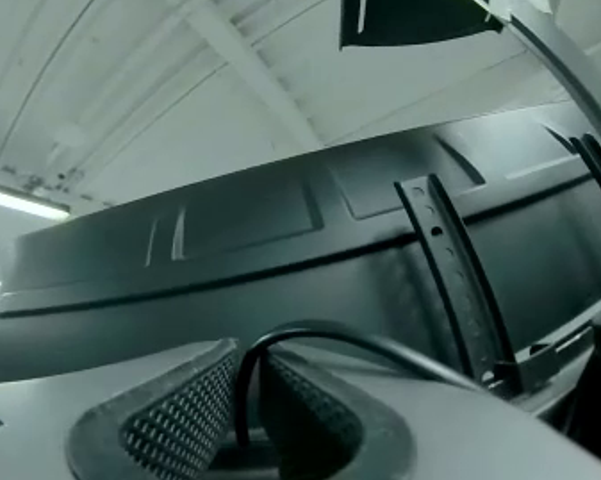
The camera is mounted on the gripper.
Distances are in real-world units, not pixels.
The segment joining the spot at pixel column 361, row 40 and the spot at pixel column 496, row 213 has a length of 25 centimeters.
Between the spot at pixel column 270, row 95 and the spot at pixel column 496, row 213, the one that comes first in depth is the spot at pixel column 496, row 213.
Checking the spot at pixel column 480, row 334 against the spot at pixel column 218, row 90, the farther from the camera turns out to be the spot at pixel column 218, row 90.
In this image, the depth of the spot at pixel column 361, row 40 is roughly 29 centimeters.
The spot at pixel column 82, row 57 has a depth from the camera of 87 centimeters.
